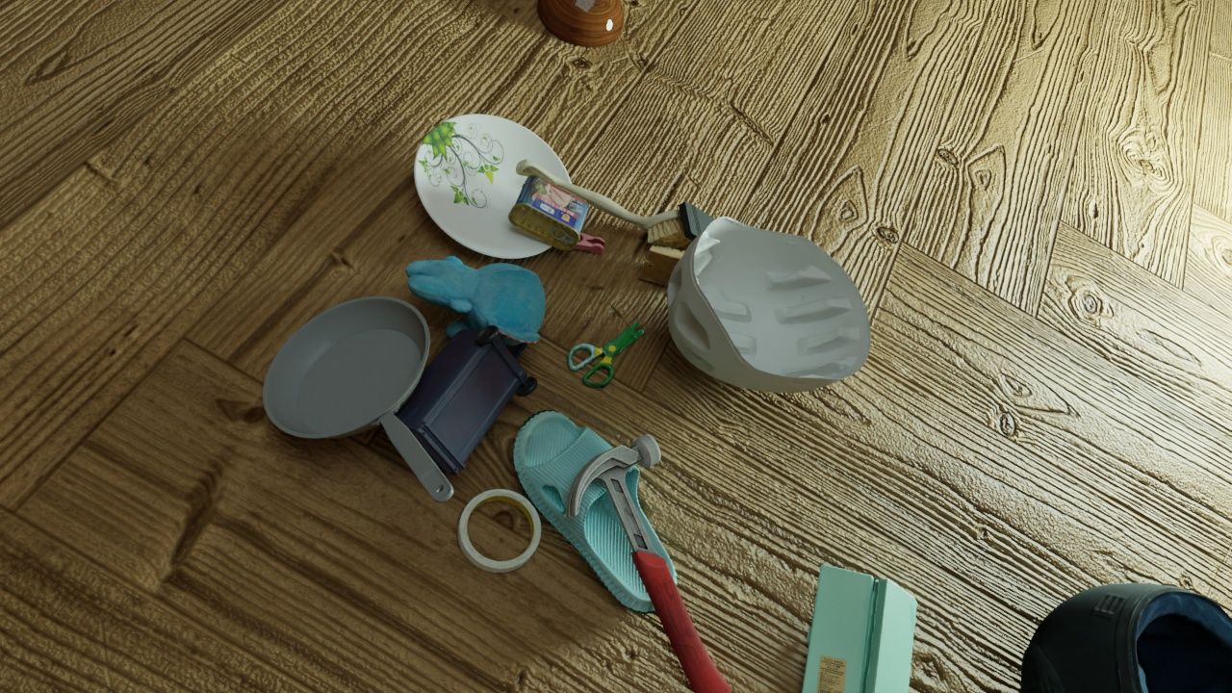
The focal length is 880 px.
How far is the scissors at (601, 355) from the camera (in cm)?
117.7
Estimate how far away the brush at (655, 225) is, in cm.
125.2
